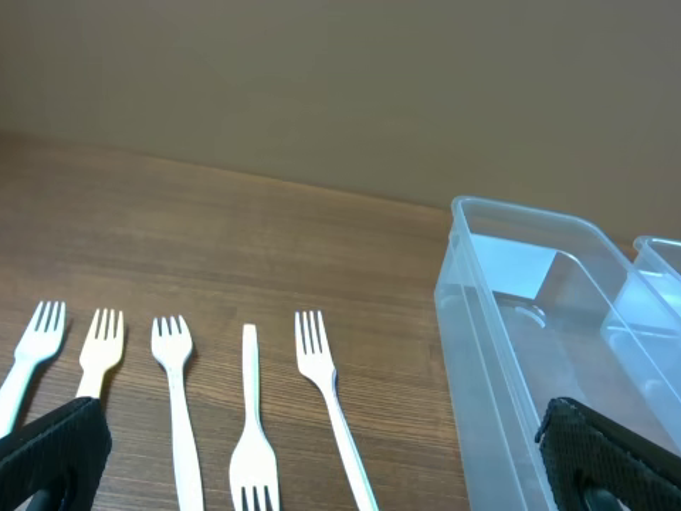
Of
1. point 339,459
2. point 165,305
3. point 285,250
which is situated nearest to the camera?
point 339,459

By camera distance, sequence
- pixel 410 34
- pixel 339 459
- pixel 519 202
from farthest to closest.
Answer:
pixel 519 202
pixel 410 34
pixel 339 459

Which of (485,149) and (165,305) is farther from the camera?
(485,149)

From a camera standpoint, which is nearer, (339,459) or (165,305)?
(339,459)

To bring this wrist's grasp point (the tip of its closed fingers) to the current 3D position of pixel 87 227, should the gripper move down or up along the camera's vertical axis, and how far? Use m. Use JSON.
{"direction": "up", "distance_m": 0.061}

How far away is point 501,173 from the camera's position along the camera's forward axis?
0.607 m

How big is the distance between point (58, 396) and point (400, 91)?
0.471 m

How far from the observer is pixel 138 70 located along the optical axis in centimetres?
56.2

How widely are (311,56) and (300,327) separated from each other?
33.8cm

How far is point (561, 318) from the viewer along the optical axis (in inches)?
17.40

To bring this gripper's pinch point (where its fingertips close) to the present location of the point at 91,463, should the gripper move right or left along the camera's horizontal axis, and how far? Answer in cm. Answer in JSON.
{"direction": "left", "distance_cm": 4.6}

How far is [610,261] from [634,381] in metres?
0.101

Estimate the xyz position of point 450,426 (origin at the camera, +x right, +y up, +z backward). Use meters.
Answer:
(0.075, -0.117, -0.317)

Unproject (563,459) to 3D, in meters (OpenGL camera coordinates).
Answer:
(0.042, -0.039, -0.088)

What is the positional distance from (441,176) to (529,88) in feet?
0.477

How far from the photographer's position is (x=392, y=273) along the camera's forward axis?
473mm

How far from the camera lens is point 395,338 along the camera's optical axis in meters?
0.386

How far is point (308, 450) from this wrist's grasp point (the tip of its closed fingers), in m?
0.205

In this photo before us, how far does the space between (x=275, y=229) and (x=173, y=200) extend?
0.126 m

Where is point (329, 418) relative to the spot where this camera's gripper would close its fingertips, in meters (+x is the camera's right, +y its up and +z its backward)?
(-0.004, -0.074, -0.209)

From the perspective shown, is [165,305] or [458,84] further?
[458,84]

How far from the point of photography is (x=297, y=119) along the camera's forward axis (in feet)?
1.918

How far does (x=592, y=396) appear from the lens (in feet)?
1.205

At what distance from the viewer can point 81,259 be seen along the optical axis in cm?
40.1

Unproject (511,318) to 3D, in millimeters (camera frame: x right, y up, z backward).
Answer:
(162, -60, -440)

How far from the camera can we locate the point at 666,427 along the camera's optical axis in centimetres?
34.9

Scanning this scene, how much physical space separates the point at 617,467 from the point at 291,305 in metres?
0.338
